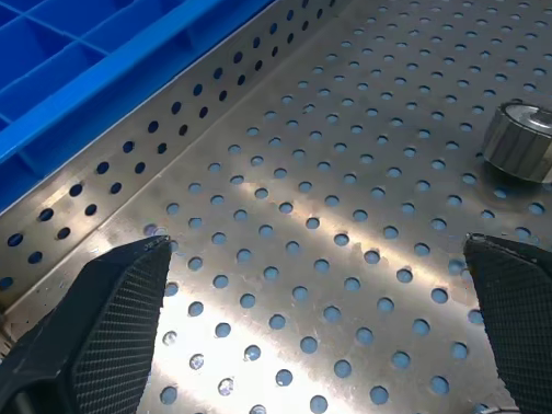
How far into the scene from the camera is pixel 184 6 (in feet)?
0.701

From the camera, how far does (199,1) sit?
21.5cm

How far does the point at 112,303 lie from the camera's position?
0.223 feet

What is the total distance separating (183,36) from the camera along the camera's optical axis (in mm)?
215

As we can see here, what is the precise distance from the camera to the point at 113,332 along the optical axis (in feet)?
0.222

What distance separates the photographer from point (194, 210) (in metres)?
0.221

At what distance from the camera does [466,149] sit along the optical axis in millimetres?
230

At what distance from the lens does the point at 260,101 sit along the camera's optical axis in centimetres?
26.4

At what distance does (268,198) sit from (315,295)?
57mm

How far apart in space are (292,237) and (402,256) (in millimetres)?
51

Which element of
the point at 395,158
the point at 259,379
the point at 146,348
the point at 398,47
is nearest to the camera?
the point at 146,348

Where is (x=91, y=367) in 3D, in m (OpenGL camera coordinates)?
(-0.026, -0.023, -0.061)

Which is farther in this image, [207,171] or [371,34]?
[371,34]

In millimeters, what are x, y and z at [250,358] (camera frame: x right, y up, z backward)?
(-11, -62, -179)

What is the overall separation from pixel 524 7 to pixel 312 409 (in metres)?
0.293

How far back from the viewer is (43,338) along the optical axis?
0.060m

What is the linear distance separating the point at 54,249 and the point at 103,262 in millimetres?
144

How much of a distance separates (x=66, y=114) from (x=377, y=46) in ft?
0.651

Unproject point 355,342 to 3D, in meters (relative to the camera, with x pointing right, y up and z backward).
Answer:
(0.032, -0.055, -0.178)

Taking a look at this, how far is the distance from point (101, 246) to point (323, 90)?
0.156 m

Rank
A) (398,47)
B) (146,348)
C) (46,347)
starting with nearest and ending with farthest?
(46,347)
(146,348)
(398,47)

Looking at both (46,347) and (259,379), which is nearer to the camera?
(46,347)

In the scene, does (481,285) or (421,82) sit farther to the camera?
(421,82)
